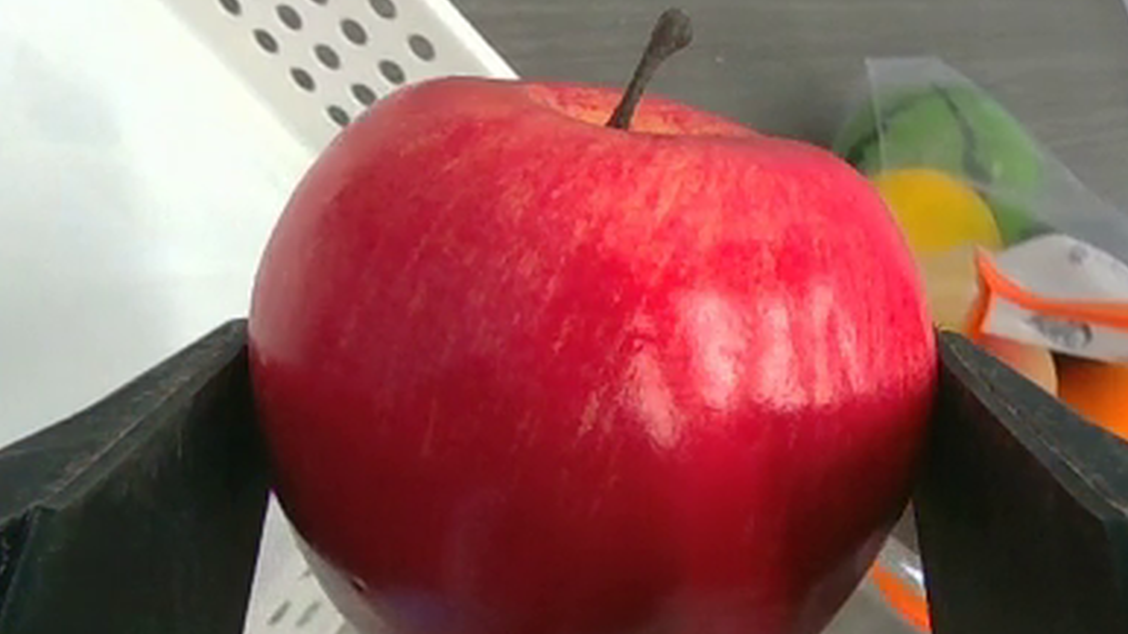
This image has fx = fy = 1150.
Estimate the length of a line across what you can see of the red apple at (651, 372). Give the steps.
Actual span ≈ 7.0 cm
Opposite edges: (277, 476), (922, 298)
Apparent span = sqrt((922 - 277)^2 + (476 - 298)^2) = 669 px
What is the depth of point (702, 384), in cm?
10.3
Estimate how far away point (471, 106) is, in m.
0.120
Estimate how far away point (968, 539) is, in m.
0.117
